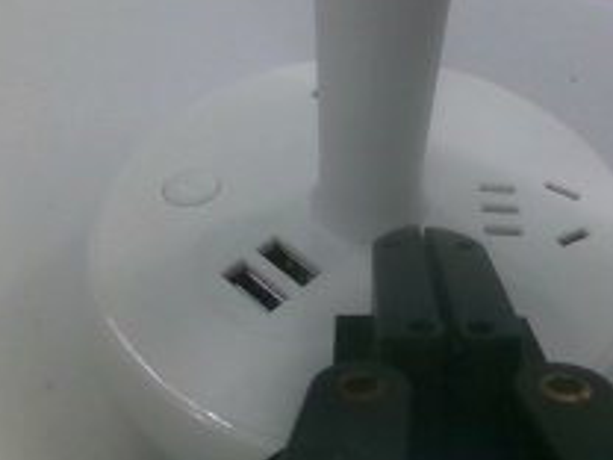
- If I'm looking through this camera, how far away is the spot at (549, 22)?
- Roughly 24.3 cm
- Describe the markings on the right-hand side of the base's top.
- There are several short, narrow slots, some parallel and others slanted.
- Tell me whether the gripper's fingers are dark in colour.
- Yes, they're dark.
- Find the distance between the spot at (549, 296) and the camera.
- Roughly 11.4 cm
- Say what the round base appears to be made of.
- It seems to be made of smooth, white plastic.
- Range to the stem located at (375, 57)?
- Roughly 8.2 cm
